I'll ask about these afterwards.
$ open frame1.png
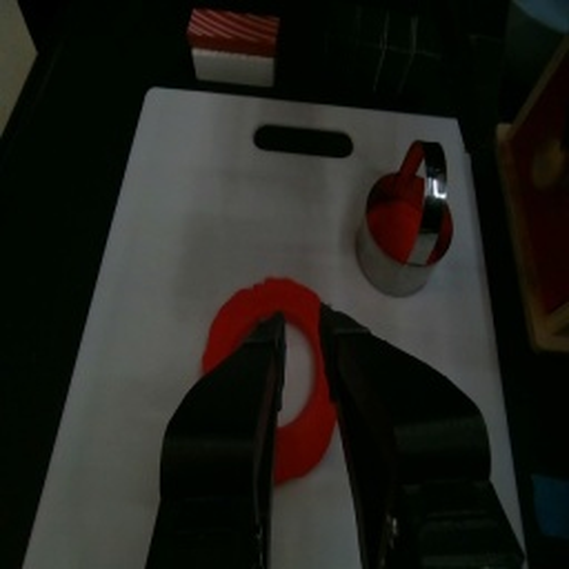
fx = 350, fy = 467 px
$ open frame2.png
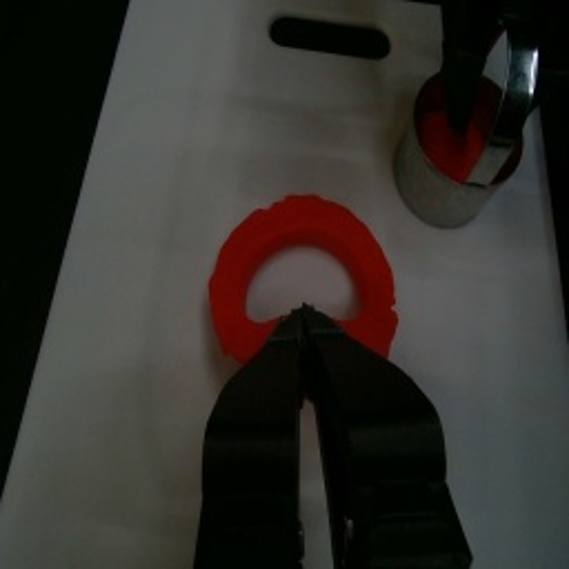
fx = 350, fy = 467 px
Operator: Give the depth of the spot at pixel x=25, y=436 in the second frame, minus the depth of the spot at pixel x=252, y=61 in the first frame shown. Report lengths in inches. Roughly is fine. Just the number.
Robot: -5
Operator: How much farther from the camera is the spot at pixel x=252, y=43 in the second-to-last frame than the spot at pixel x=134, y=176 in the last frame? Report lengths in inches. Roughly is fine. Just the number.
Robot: 3
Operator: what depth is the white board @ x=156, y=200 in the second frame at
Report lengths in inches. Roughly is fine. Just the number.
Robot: 8
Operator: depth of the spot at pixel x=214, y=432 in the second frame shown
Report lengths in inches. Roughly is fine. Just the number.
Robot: 3
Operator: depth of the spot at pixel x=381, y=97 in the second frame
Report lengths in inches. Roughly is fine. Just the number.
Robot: 9
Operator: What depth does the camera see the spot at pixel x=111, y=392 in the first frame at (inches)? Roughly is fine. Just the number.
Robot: 8
